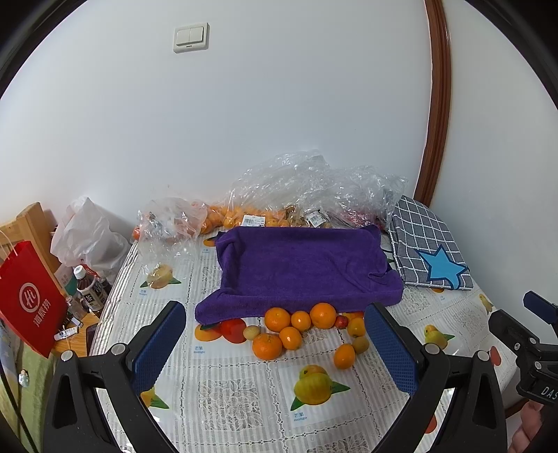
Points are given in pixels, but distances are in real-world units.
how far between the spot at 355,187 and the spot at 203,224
399 millimetres.

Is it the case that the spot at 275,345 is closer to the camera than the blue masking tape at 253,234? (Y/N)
I don't see any blue masking tape in this image.

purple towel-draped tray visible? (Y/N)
Y.

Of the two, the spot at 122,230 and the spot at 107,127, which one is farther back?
The spot at 122,230.

